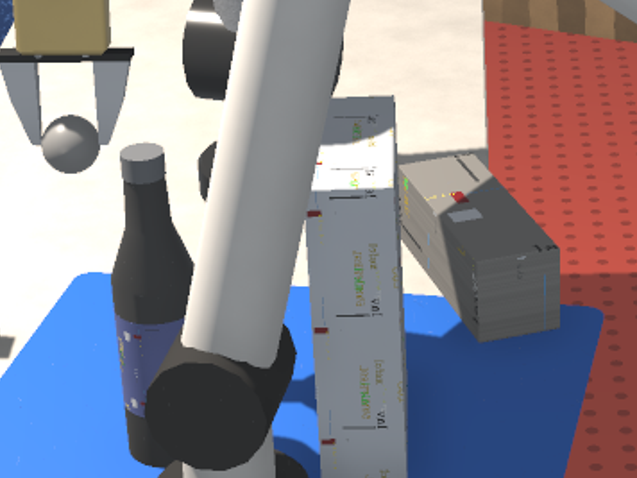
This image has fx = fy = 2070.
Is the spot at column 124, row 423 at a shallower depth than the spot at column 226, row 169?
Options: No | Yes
No

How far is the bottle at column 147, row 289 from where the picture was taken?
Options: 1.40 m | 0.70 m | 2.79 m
1.40 m

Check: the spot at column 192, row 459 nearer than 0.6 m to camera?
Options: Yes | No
No

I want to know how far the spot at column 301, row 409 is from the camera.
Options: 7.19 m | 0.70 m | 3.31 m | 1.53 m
1.53 m

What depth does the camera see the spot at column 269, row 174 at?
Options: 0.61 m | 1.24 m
1.24 m

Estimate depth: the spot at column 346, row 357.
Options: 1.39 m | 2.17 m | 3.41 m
1.39 m

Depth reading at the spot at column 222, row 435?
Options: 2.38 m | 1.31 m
1.31 m

